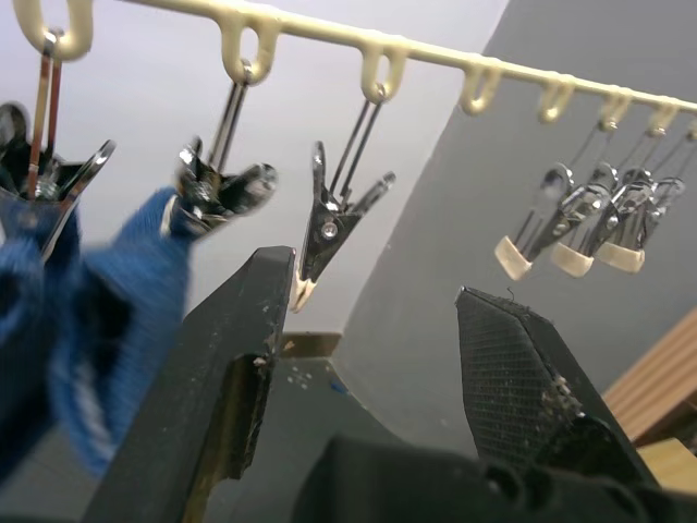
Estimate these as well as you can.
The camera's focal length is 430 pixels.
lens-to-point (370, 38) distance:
0.153 metres.
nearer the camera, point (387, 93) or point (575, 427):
Point (575, 427).
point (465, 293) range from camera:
0.102 metres.
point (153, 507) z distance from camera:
0.044 metres.
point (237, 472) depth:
0.069 metres.
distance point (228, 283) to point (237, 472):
0.032 metres.
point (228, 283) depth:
0.080 metres.
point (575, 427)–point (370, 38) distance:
0.141 metres.
